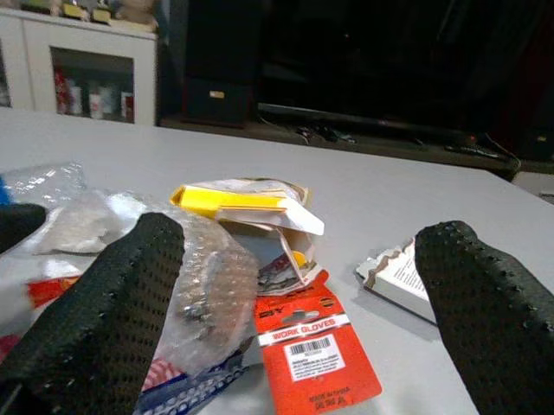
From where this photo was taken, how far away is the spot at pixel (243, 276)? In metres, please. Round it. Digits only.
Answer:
0.21
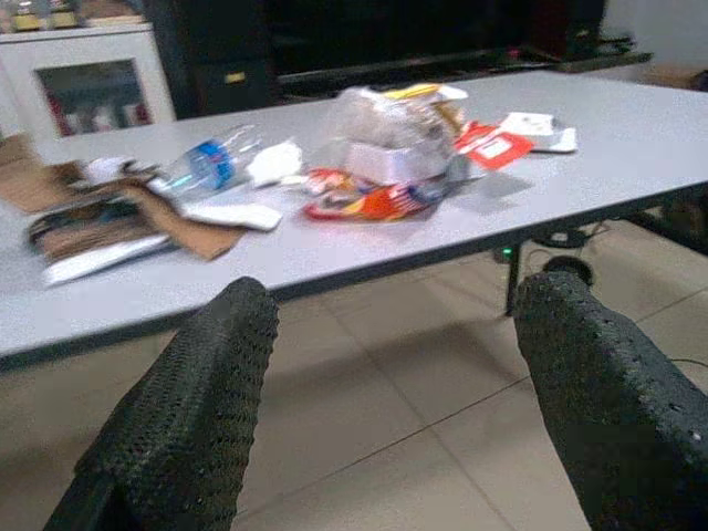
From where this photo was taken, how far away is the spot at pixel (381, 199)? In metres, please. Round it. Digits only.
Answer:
0.41
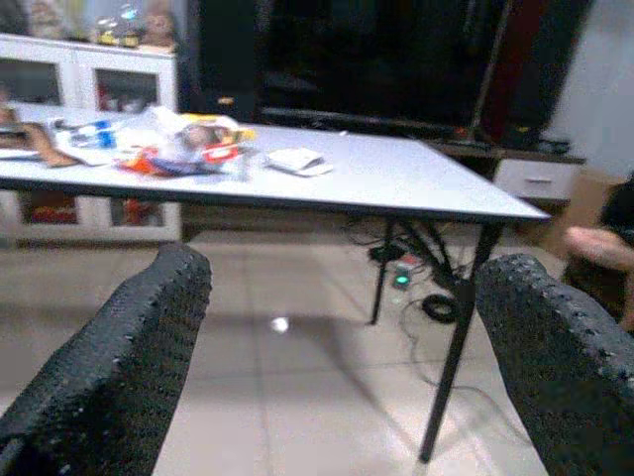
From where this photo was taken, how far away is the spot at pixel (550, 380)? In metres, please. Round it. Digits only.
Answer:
0.07
